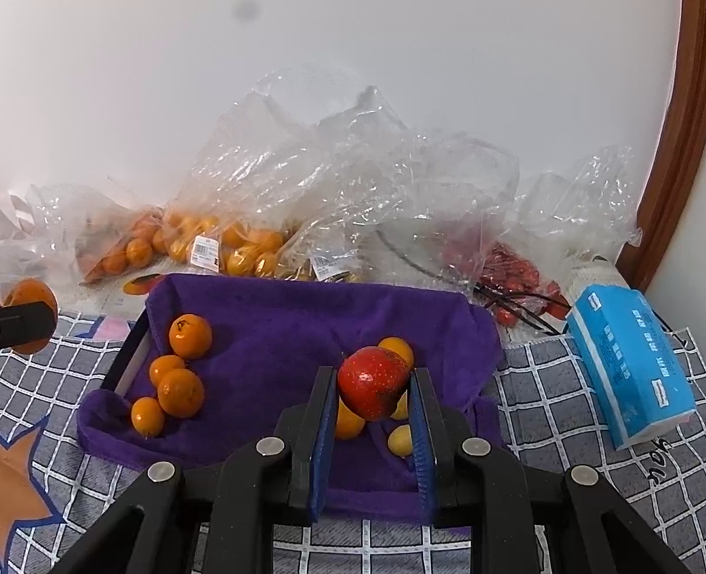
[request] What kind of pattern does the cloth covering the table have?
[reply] A grey and white grid pattern
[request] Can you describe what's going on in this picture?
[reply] A black gripper holds a red fruit over a purple cloth with orange and yellow fruits on it, with plastic bags of fruit behind and a blue packet to the right.
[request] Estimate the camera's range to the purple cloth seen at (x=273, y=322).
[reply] 14.1 in.
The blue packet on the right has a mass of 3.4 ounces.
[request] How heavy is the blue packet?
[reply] 3.4 ounces
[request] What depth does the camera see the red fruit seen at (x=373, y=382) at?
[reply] 4.2 in.
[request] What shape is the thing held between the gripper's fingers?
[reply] Roughly round
